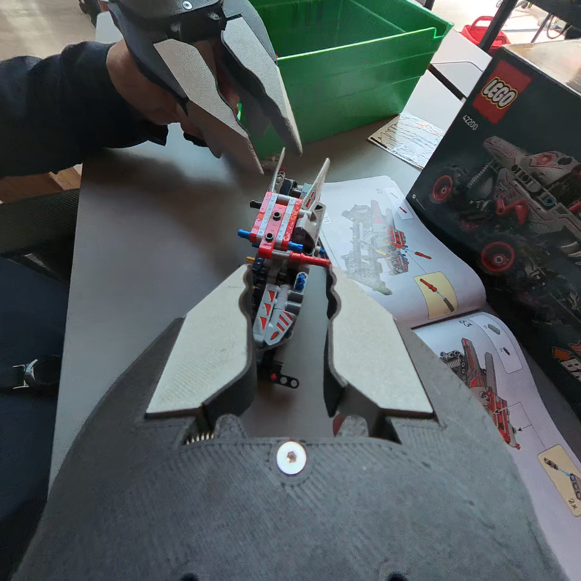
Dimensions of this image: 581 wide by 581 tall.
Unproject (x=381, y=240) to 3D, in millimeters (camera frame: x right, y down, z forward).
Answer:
(96, -53, 258)

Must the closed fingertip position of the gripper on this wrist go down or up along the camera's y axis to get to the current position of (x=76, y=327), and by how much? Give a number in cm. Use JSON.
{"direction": "down", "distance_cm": 4.5}

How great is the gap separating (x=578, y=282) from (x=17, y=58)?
514 millimetres

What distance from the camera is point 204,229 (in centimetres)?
25.7

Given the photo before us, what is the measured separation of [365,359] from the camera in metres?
0.077

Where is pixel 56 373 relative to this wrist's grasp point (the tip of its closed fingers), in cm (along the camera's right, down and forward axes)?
(-20.7, 8.8, 6.4)

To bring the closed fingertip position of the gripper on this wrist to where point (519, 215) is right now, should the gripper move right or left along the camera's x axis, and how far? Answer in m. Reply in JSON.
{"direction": "right", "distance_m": 0.181}

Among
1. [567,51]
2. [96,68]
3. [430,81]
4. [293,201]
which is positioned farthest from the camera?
[430,81]

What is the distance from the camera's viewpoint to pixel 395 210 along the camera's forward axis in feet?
0.939

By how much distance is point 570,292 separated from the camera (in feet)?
0.583

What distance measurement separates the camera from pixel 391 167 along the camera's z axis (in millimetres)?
326

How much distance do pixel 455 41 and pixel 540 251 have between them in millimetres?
650

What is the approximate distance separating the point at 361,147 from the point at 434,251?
0.627 ft

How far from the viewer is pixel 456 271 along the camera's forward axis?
22.9cm

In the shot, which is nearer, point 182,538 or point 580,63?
point 182,538

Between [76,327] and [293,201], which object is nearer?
[293,201]

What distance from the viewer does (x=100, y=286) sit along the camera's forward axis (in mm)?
219

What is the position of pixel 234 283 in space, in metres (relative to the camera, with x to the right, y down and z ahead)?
(-0.026, -0.003, 0.114)

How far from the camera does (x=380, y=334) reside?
8.6cm

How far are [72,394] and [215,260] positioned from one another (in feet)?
0.490

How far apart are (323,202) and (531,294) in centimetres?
20.7

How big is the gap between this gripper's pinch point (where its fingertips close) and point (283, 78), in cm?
21.4

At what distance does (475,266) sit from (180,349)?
0.273m

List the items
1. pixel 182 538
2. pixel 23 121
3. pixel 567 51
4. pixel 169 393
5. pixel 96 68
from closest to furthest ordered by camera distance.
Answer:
pixel 182 538
pixel 169 393
pixel 567 51
pixel 96 68
pixel 23 121

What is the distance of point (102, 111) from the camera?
238mm

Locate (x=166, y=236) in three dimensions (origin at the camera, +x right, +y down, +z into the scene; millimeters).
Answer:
(-126, -55, 249)

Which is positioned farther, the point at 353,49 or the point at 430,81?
the point at 430,81
